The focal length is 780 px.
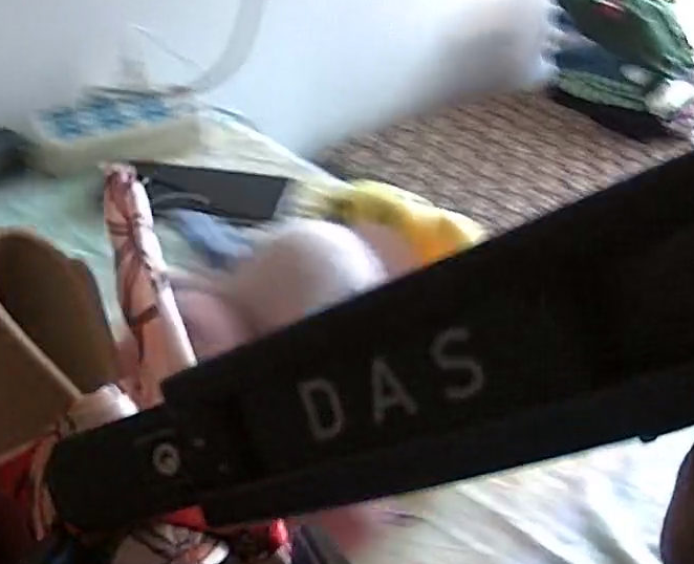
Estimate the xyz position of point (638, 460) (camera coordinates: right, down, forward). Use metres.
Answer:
(0.184, 0.105, 0.452)

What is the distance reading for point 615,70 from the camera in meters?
1.177

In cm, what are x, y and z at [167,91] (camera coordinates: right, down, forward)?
(-17.3, -19.0, 74.3)

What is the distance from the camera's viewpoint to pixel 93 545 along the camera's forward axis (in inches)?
4.75

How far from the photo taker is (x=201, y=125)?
0.725 m

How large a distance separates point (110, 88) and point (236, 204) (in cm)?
20.6

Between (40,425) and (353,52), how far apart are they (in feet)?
3.120

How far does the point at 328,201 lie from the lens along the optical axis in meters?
0.472

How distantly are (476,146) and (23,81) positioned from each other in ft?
2.044

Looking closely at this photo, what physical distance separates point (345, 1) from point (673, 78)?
55.9 centimetres

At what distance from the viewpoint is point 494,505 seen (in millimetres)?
414

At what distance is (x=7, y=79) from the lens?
26.98 inches

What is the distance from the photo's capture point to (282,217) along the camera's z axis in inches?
24.71

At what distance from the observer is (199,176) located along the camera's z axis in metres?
0.673

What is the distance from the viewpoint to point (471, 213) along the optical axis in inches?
36.07

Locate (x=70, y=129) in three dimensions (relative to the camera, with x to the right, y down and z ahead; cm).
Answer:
(-25.1, -14.5, 68.3)

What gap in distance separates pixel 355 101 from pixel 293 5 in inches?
7.78
